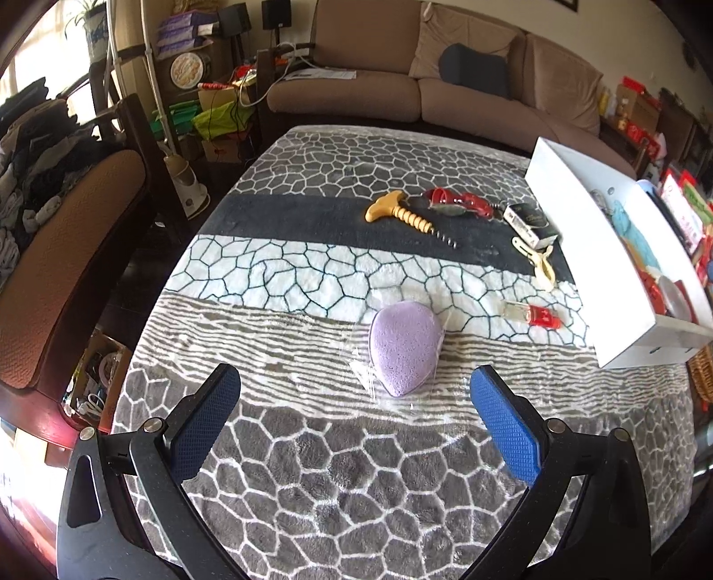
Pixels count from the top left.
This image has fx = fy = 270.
Checking: how far is the spot at pixel (136, 207) from my camera right now?
=> 572mm
Is the spot at pixel (473, 410) set back farther from the camera than the spot at pixel (468, 479)?
=> yes
If I'm looking through this camera, how far away is the spot at pixel (353, 429)?
=> 190mm
The spot at pixel (284, 497) is how far from the camera?
=> 154mm
Between the spot at pixel (353, 429) and the spot at pixel (468, 479), what's the distance?
=> 102mm
From where the camera sits, does the spot at pixel (420, 262) lie nearer than the spot at pixel (257, 176)?
=> yes
